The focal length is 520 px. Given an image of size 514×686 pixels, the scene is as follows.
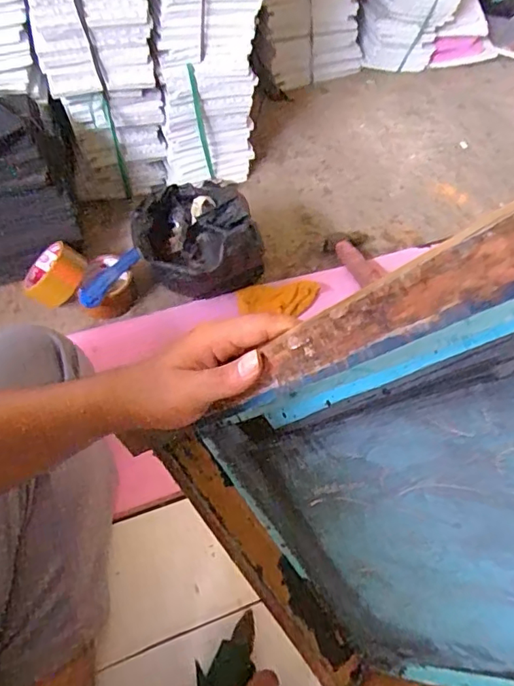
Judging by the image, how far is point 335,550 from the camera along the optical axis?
1.524 feet

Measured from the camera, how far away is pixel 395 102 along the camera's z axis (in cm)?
108.7

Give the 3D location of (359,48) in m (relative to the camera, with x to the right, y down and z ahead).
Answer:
(0.235, -0.676, 1.101)

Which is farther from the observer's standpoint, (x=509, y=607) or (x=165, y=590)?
(x=165, y=590)

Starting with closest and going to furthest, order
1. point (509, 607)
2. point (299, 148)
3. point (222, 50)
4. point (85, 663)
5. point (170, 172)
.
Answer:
1. point (509, 607)
2. point (85, 663)
3. point (222, 50)
4. point (170, 172)
5. point (299, 148)

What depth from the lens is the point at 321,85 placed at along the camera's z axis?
112.9 centimetres

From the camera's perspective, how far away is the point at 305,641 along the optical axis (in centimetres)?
52.7

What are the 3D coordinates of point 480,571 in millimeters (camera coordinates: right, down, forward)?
(152, 152, 363)

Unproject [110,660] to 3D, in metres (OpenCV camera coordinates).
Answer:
(-0.145, 0.313, 0.567)

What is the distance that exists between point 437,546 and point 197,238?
0.50 metres

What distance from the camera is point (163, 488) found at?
65.8 centimetres

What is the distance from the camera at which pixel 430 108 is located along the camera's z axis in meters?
1.06

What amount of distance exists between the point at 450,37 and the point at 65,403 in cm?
120.2

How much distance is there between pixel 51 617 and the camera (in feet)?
1.71

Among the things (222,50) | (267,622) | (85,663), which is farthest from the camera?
(222,50)

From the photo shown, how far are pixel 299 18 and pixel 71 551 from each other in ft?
3.44

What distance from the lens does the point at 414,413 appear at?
0.33 m

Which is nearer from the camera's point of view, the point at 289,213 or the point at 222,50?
the point at 222,50

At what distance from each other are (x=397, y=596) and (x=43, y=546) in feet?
1.08

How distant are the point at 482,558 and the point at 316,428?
13.8cm

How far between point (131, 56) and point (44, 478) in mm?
590

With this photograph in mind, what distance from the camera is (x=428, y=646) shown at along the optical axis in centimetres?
45.8

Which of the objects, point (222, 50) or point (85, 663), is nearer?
point (85, 663)
